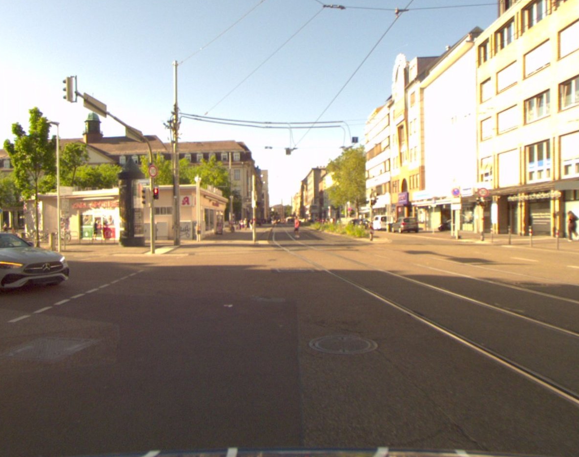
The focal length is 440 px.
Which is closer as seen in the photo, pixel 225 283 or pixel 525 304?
pixel 525 304

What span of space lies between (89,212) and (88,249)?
12.6m

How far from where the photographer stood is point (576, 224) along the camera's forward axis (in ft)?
86.1

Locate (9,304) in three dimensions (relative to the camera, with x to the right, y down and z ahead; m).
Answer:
(-5.97, 1.61, 8.69)

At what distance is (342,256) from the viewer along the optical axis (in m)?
18.1

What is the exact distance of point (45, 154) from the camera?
2422 cm

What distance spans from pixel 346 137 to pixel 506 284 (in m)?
14.6

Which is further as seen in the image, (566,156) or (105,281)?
(566,156)

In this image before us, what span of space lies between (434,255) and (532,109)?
20.4 meters

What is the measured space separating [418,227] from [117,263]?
35656 millimetres

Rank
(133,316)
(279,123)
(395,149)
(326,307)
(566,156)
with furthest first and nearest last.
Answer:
1. (395,149)
2. (566,156)
3. (279,123)
4. (326,307)
5. (133,316)

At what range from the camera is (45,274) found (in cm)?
951

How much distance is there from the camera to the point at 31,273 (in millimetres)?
9326

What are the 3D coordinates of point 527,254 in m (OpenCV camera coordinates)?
(9.48, 1.06, 19.69)

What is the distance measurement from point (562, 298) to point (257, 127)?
1971 centimetres

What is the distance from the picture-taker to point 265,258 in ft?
57.7

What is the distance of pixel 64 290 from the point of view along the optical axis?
10.3 metres

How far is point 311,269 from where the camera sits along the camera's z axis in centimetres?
1369

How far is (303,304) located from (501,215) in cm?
3261

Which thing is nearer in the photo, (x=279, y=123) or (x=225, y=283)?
(x=225, y=283)

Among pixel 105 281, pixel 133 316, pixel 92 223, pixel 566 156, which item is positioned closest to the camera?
pixel 133 316

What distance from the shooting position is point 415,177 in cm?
5634

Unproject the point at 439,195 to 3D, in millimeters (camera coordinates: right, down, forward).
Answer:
(15265, -3456, 49549)
